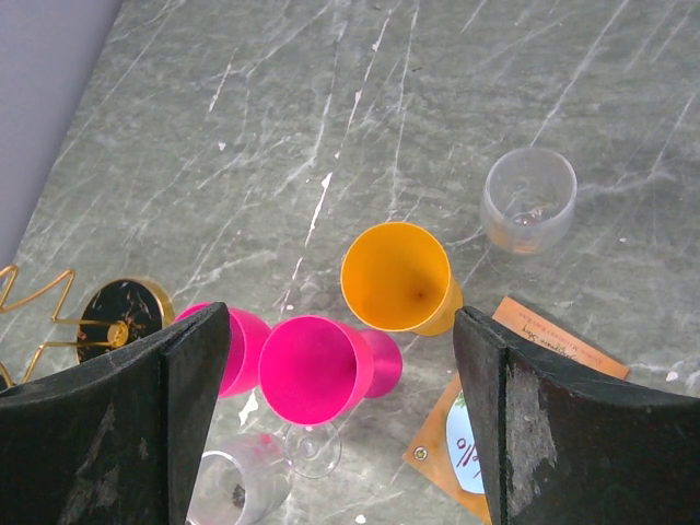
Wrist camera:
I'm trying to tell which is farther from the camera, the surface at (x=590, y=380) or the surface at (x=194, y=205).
surface at (x=194, y=205)

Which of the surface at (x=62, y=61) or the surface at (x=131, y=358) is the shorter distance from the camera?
surface at (x=131, y=358)

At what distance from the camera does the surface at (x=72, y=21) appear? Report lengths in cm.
71.9

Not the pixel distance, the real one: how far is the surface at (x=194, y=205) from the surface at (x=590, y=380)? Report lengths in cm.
59.9

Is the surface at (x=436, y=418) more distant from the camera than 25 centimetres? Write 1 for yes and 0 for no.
1

